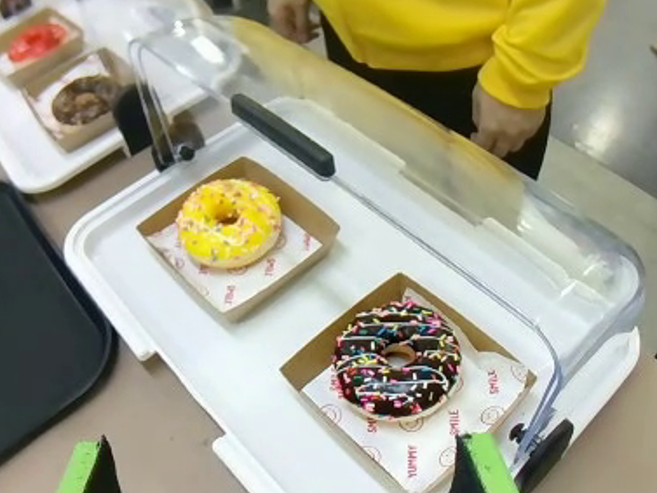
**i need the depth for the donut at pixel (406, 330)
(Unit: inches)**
18.1 inches

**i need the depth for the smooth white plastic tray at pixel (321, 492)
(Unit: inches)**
16.7 inches

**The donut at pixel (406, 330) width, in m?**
0.091 meters

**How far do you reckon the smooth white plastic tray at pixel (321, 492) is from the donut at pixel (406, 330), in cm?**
13.3 centimeters

